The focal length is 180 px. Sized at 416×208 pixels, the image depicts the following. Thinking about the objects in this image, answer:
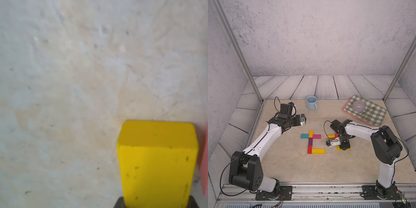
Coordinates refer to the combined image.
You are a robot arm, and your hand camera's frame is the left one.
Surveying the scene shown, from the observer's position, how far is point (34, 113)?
0.084m

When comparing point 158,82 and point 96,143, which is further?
point 96,143

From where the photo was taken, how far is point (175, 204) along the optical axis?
0.073 meters

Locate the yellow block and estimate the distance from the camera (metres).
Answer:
(157, 163), 0.063 metres

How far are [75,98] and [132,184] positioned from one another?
39 millimetres

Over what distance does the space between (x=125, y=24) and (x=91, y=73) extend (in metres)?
0.021

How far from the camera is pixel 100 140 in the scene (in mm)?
84

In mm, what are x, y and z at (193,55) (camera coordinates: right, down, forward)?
(28, -15, 51)

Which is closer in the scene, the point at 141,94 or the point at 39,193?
the point at 141,94

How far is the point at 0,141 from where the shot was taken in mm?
100

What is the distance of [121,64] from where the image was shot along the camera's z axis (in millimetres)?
61

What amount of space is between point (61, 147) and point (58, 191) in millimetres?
36

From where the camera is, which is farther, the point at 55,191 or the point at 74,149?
the point at 55,191

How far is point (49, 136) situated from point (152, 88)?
0.172 feet

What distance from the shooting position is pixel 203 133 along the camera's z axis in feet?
0.219

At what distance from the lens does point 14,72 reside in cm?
7.5

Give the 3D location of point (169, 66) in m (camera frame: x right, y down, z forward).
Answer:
(0.022, -0.012, 0.056)

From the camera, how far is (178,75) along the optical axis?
5.6cm
